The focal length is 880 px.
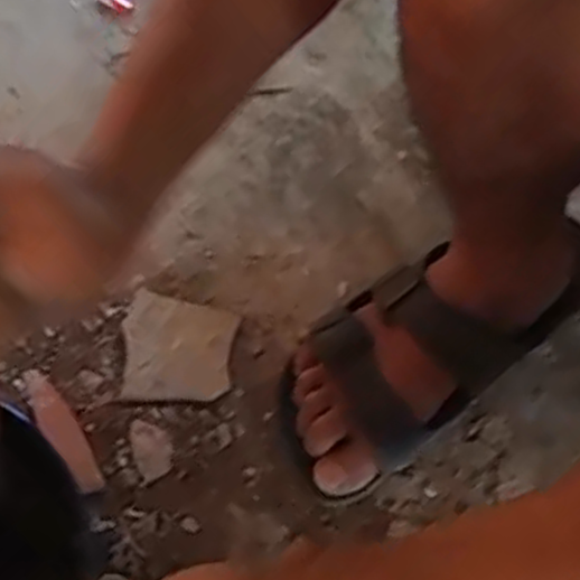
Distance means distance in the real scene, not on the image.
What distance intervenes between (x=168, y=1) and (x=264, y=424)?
1.003ft

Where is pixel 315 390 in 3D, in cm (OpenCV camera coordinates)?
(1.6, 6.6, 57.6)

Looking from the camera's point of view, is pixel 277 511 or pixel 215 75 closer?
pixel 215 75

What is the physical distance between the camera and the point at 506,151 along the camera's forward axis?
1.282 feet

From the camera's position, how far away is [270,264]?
2.211 ft

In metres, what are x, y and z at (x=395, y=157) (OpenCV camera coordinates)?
(0.083, -0.105, 0.732)

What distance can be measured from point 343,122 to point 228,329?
21.9cm

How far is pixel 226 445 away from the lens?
0.582 metres

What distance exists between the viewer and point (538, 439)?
1.963 feet

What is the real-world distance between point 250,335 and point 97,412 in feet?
0.417

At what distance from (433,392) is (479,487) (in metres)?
0.069

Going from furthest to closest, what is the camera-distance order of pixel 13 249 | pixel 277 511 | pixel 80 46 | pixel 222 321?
pixel 80 46 → pixel 222 321 → pixel 277 511 → pixel 13 249

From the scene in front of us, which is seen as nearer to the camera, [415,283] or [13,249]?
[13,249]

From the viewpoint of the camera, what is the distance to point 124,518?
1.723 ft

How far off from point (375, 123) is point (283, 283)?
0.560 ft

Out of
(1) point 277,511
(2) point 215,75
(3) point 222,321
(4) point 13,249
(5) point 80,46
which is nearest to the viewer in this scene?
(4) point 13,249

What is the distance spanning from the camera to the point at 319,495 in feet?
1.873

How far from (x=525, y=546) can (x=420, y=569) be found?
3.5 centimetres

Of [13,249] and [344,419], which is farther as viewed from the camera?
[344,419]

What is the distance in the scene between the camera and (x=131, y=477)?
0.546 m

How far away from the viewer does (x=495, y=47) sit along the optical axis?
0.313 metres

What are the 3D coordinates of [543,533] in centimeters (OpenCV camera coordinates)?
(8.2, 8.0, 29.6)

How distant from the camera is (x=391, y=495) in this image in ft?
1.898
